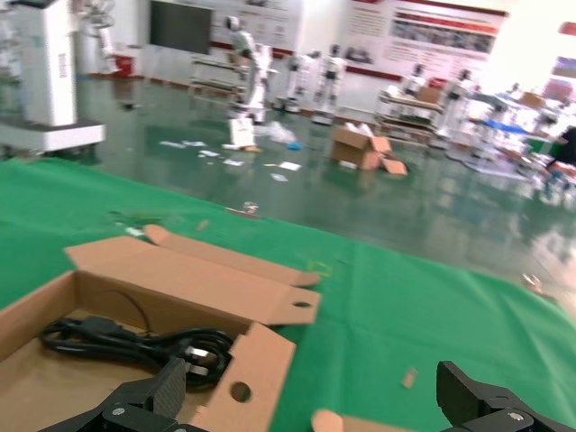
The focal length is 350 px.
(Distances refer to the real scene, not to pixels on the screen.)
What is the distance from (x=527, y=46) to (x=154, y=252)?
19.778 feet

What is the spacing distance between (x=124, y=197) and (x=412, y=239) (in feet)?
8.42

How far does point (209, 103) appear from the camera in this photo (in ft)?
19.46

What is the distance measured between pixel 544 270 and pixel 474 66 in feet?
11.56

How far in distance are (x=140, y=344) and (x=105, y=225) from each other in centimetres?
32.3

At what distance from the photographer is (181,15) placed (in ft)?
18.71

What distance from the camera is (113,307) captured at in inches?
15.98

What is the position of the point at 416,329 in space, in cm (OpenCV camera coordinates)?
(18.3, 16.1, 49.7)

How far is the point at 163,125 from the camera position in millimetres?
4448

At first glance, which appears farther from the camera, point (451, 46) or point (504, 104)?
point (451, 46)

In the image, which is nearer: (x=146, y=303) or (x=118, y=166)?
(x=146, y=303)

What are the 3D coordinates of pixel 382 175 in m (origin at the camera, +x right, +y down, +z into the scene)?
(1.153, -0.494, 4.299)

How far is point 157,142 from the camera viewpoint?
3826 millimetres

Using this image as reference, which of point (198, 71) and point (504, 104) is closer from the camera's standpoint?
point (504, 104)

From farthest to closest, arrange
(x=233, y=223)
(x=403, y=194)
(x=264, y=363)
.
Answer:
(x=403, y=194) > (x=233, y=223) > (x=264, y=363)

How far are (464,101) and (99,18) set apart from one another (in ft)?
15.29

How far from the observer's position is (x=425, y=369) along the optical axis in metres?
0.43

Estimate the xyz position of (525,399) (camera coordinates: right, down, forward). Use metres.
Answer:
(0.280, 0.217, 0.409)

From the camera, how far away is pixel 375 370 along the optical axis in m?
0.41

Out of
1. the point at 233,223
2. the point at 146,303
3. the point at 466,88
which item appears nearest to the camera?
the point at 146,303

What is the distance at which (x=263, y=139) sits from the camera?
4.64 metres

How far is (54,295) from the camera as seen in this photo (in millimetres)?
381

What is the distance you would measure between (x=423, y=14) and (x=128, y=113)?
14.366 feet
